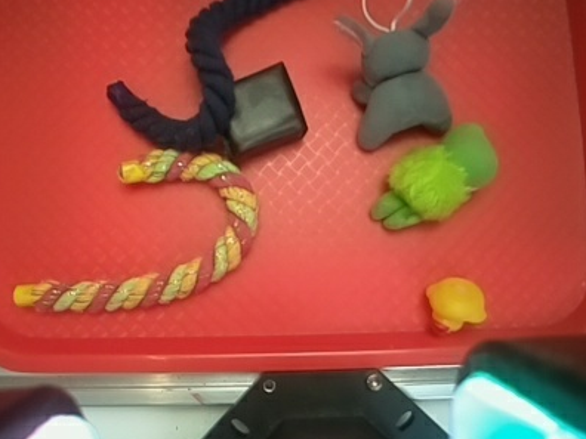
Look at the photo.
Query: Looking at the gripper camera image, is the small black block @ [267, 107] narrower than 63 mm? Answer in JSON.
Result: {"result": true}
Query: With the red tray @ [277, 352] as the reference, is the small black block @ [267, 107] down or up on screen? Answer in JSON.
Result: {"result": "up"}
